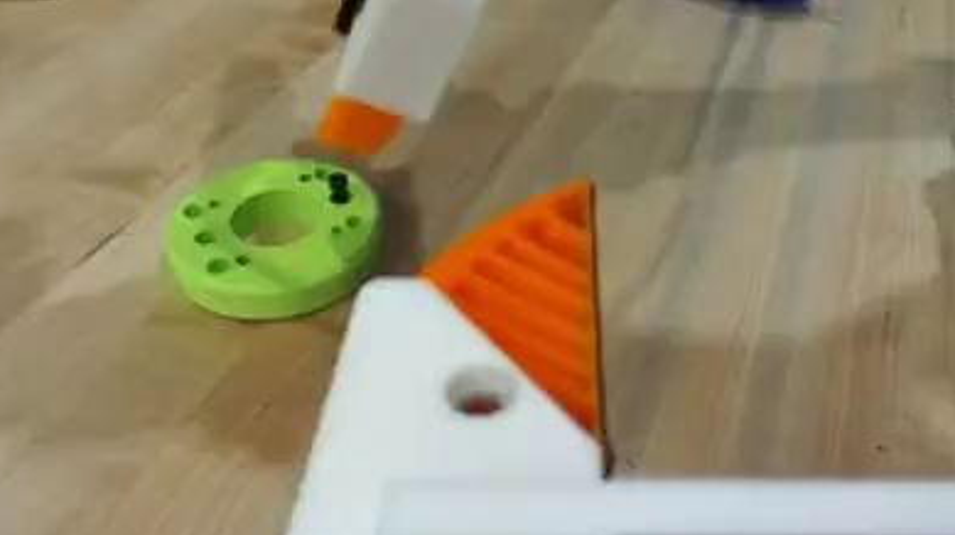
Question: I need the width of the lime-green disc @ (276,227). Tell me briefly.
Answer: Looks like 0.084 m.

